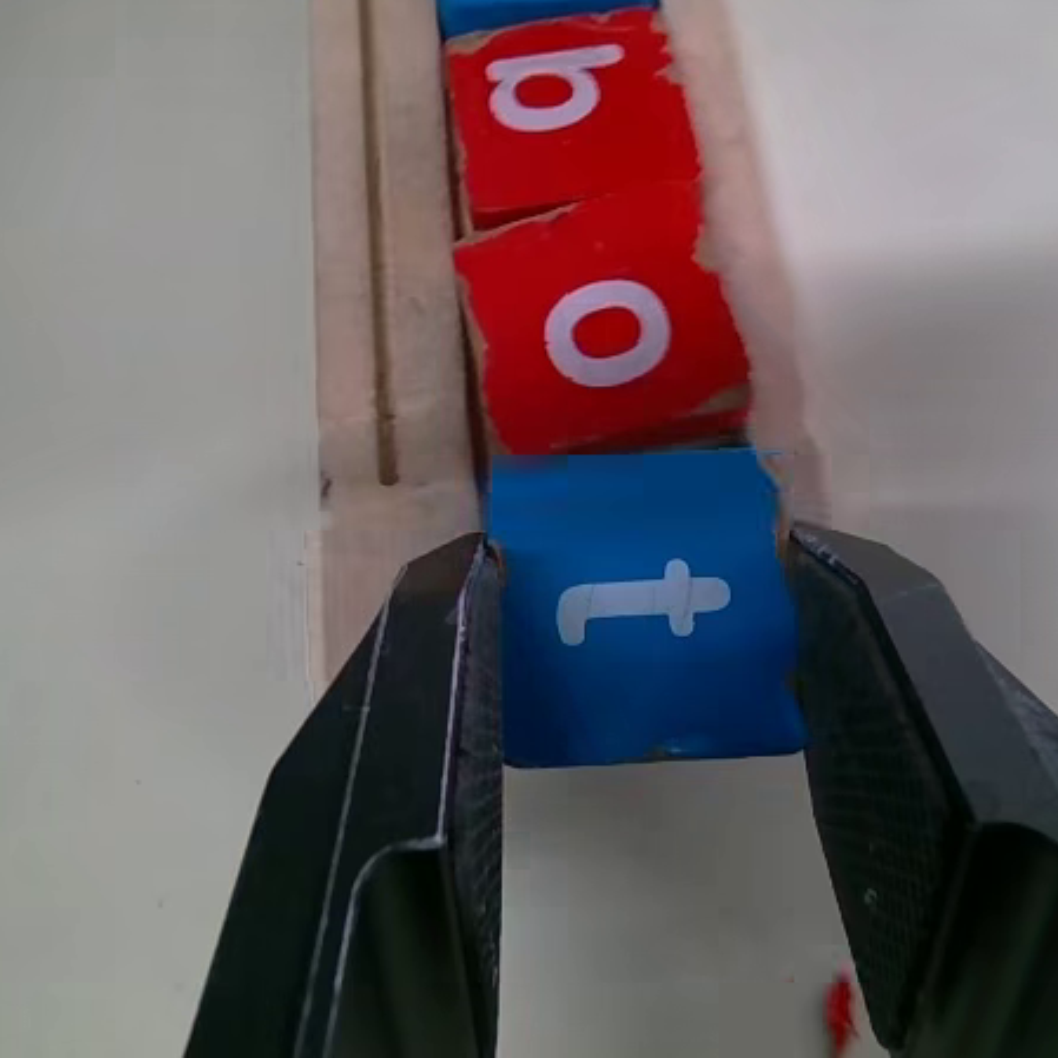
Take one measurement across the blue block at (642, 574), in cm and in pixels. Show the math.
Physical size ≈ 3.2 cm
Edge pixels: (633, 455), (656, 758)
Apparent size = √((656 - 633)² + (758 - 455)²) = 304 px
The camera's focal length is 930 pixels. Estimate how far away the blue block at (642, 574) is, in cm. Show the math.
Distance from the camera = focal length × physical size / apparent size = 930 × 3.2 / 304 = 9.8 cm
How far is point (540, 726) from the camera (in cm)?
9.1
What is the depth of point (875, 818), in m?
0.07
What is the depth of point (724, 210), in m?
0.14
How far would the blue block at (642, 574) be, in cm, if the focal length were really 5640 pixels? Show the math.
Distance from the camera = focal length × physical size / apparent size = 5640 × 3.2 / 304 = 59.4 cm
